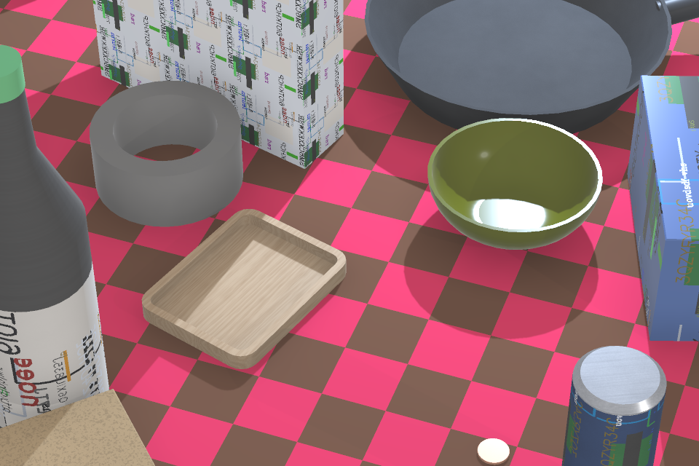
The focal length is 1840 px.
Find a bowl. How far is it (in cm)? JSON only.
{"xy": [514, 182], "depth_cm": 135.9}
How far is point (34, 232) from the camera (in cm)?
102.7
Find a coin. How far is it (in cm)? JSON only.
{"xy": [493, 451], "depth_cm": 117.1}
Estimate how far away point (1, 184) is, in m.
1.015
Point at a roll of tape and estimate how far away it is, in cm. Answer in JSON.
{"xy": [170, 181], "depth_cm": 130.2}
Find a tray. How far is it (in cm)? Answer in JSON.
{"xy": [244, 287], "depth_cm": 128.0}
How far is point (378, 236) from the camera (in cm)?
132.3
